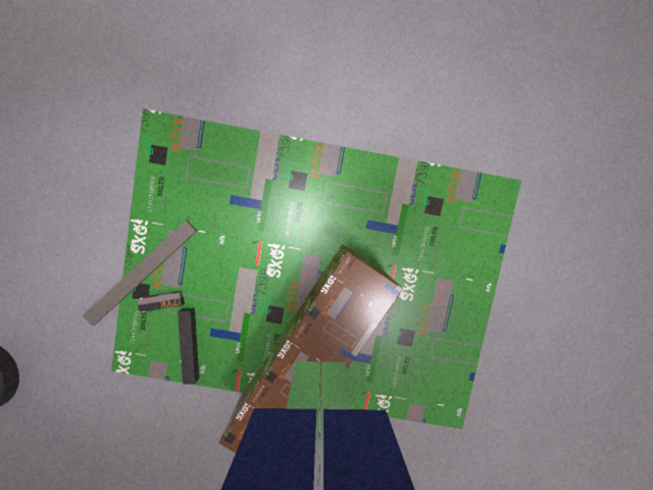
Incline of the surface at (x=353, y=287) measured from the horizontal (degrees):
0
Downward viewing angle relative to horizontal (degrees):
85
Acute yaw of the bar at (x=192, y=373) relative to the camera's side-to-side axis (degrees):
89
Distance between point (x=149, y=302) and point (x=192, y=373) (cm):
9.9
